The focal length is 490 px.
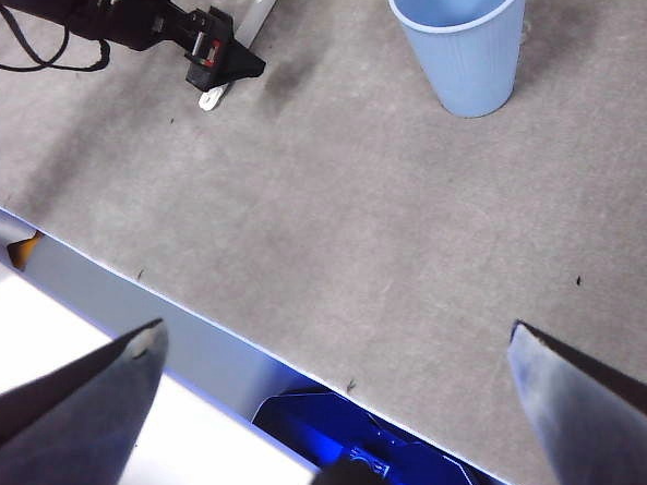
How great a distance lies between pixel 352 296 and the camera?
1.176 ft

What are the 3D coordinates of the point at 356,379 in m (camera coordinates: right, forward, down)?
(0.022, 0.337, 0.094)

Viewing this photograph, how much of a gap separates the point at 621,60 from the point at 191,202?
35.9 cm

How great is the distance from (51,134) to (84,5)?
266mm

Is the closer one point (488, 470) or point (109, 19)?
point (488, 470)

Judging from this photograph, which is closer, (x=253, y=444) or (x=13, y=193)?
(x=253, y=444)

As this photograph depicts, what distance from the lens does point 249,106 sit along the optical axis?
0.463 m

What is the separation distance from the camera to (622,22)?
0.348 m

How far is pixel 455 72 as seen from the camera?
30.9 centimetres

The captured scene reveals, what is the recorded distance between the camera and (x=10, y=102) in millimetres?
617

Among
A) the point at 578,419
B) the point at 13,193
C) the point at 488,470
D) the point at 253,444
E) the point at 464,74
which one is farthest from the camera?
the point at 13,193

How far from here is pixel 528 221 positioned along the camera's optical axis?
1.076 feet

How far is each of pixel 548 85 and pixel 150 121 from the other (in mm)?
374

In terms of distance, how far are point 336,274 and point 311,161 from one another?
0.104 metres

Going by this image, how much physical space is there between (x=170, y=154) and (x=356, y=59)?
0.198 meters

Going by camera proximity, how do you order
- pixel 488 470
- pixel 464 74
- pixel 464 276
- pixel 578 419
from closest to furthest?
pixel 578 419
pixel 488 470
pixel 464 74
pixel 464 276

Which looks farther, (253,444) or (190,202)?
(190,202)

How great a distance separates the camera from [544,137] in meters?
0.343

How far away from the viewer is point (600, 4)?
0.360 metres

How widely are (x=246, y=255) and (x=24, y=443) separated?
1.079ft

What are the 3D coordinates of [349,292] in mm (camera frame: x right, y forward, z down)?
(19, 361, 37)

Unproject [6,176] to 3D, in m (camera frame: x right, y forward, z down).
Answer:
(-0.357, 0.568, -0.075)

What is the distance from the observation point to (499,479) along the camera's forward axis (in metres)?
0.286
